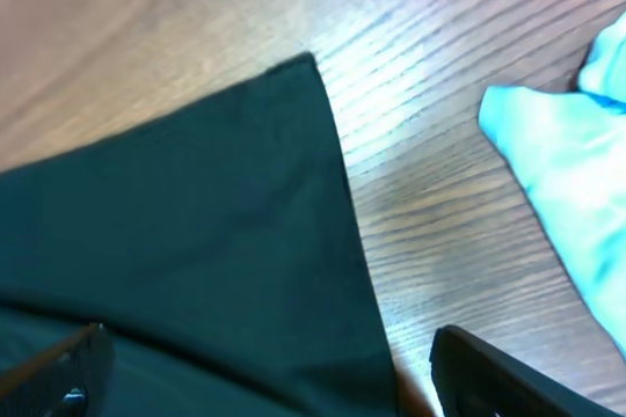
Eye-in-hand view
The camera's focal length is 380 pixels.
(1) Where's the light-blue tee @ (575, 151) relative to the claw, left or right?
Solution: right
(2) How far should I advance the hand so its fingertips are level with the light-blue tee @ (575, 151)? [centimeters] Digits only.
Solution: 13.4
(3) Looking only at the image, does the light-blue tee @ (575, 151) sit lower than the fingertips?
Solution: no
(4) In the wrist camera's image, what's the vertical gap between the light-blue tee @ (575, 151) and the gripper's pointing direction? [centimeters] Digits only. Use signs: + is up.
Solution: 1.3
